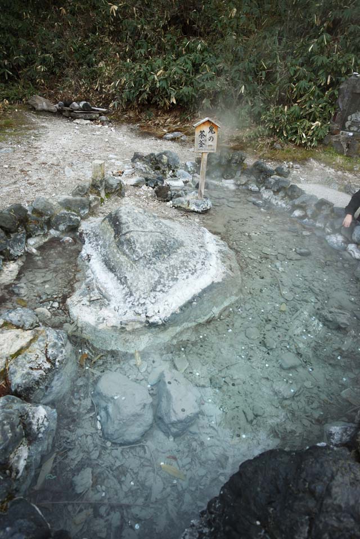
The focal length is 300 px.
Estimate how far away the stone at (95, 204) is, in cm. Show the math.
Opposite edges: (94, 195), (94, 214)
Physical size ~ 34.7 cm
Size in pixels = 214 - 195 = 19 px
Distance = focal length * physical size / size in pixels = 300 * 34.7 / 19 = 547.9 cm
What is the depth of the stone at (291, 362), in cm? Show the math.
Opposite edges: (279, 363), (301, 363)
Physical size ~ 24.6 cm
Size in pixels = 301 - 279 = 22 px
Distance = focal length * physical size / size in pixels = 300 * 24.6 / 22 = 335.5 cm
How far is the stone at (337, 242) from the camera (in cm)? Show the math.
Opposite edges: (326, 235), (346, 247)
Physical size ~ 39.4 cm
Size in pixels = sqrt((346 - 326)**2 + (247 - 235)**2) = 23 px
Distance = focal length * physical size / size in pixels = 300 * 39.4 / 23 = 513.9 cm
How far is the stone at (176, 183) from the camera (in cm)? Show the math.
Opposite edges: (166, 183), (184, 183)
Physical size ~ 38.6 cm
Size in pixels = 184 - 166 = 18 px
Distance = focal length * physical size / size in pixels = 300 * 38.6 / 18 = 643.3 cm
